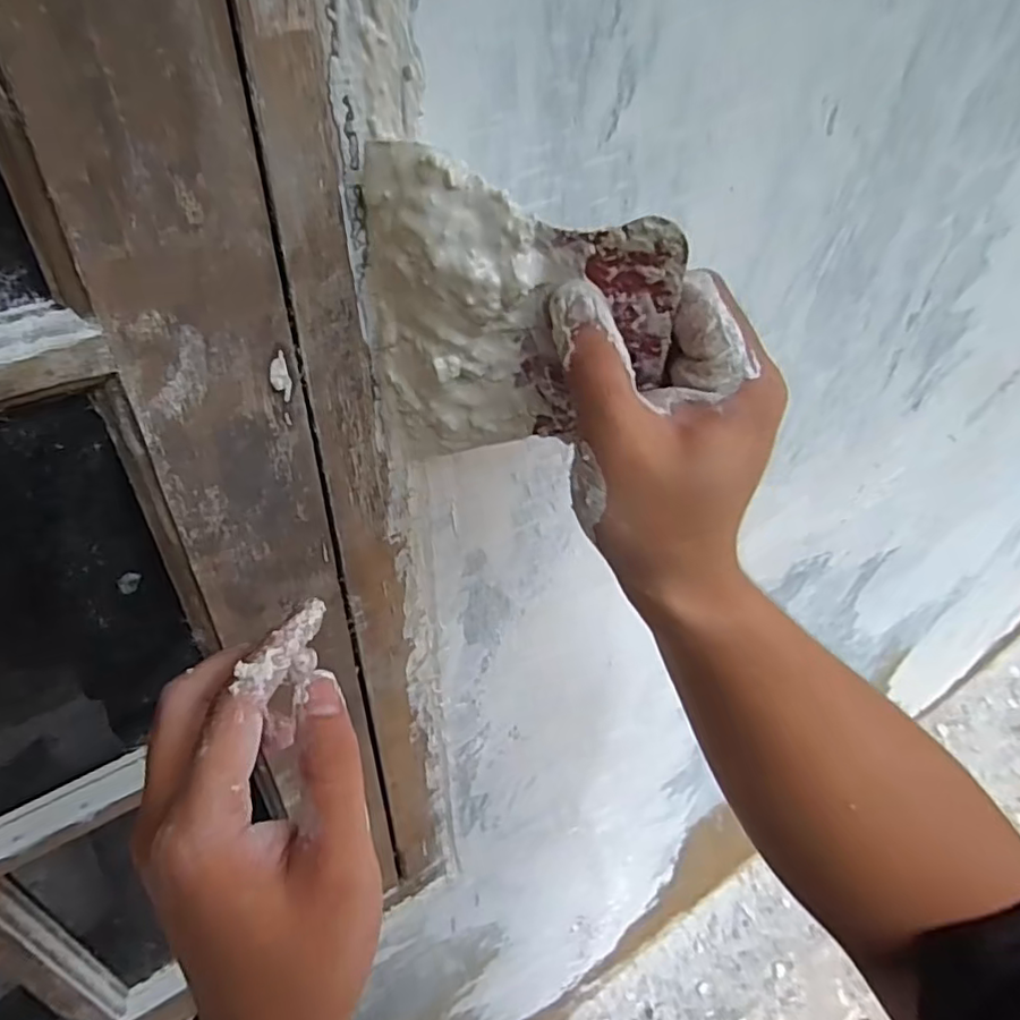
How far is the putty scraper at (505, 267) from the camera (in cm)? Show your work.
Edges: (363, 271), (686, 271)
Real size ≈ 11.2 cm
Size in pixels = 686 − 363 = 323 px
Focal length ≈ 660 px
Depth = focal length × real size / size in pixels = 660 × 11.2 / 323 = 22.9 cm
